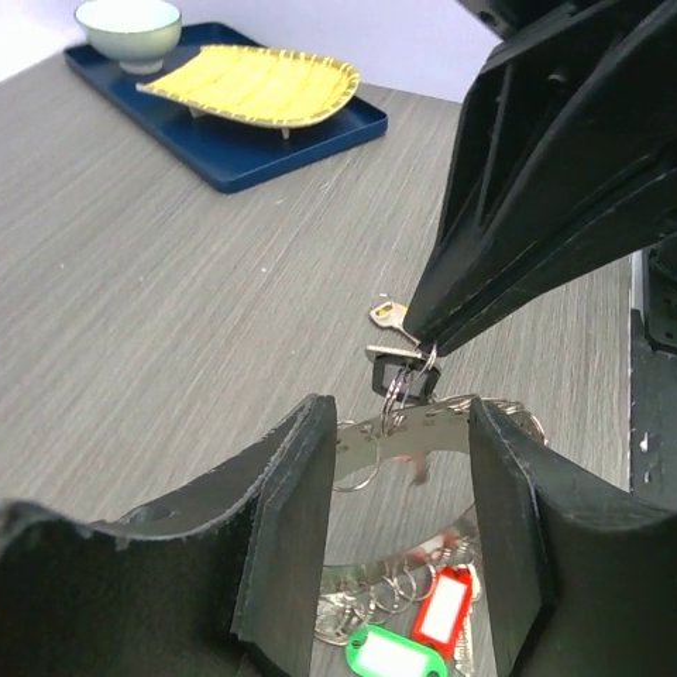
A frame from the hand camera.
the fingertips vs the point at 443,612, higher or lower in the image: Higher
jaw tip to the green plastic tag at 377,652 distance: 16.5 centimetres
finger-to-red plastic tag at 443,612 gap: 17.0 centimetres
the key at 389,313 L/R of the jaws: Left
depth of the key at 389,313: 41.2 centimetres
